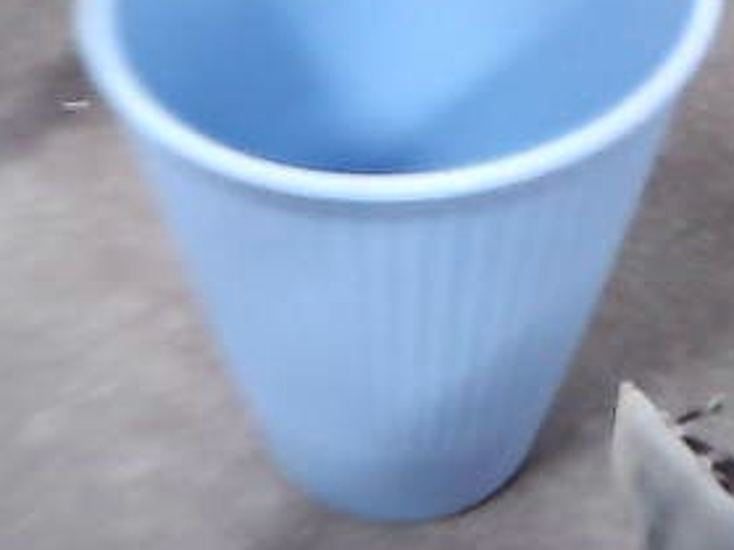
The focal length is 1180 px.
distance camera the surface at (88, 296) 259 millimeters
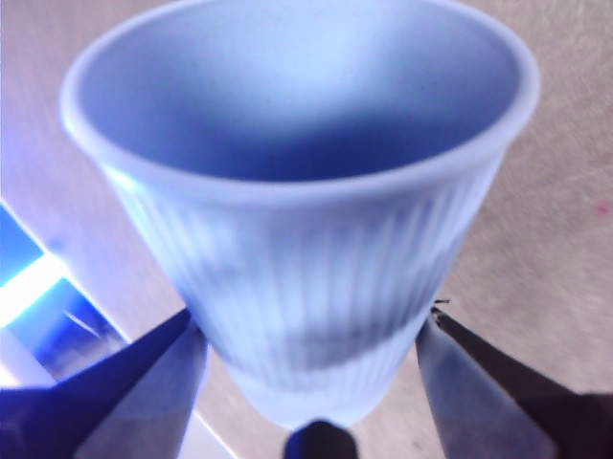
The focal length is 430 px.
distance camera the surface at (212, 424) 231 millimeters
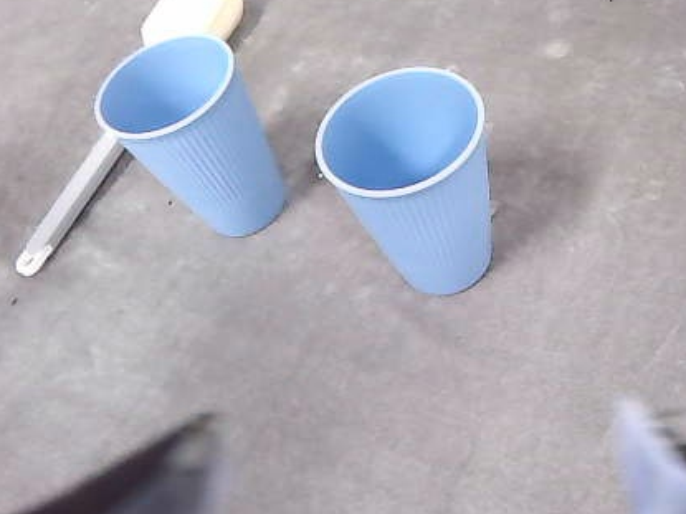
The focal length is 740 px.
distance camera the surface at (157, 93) 469 millimeters
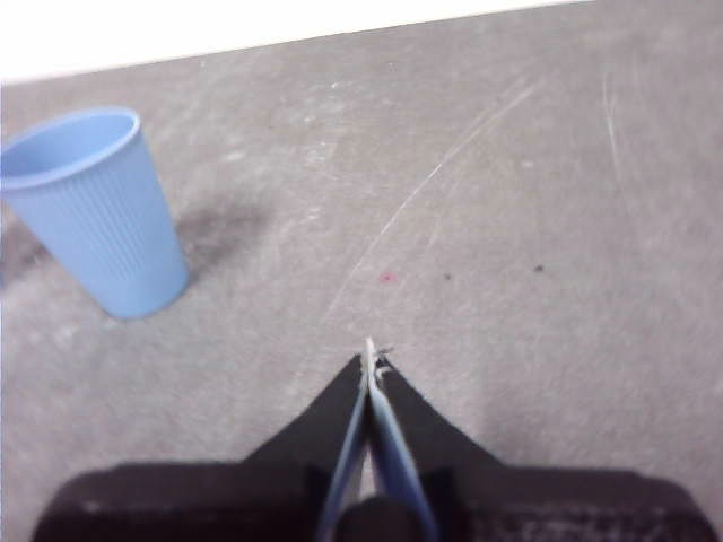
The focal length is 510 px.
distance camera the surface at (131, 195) 277 millimeters
